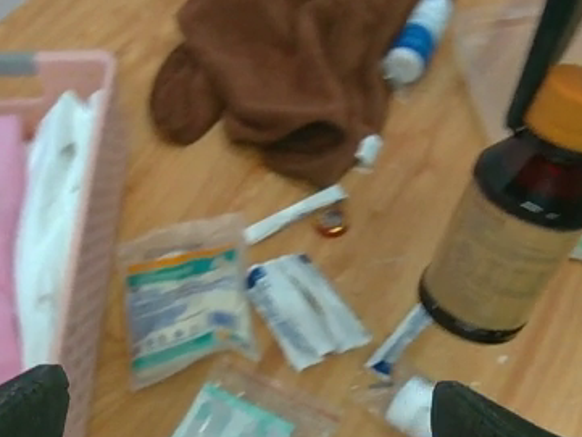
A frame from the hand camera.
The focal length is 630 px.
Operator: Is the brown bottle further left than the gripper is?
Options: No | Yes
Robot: No
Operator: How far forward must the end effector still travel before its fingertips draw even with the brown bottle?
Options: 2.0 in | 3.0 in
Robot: 3.0 in
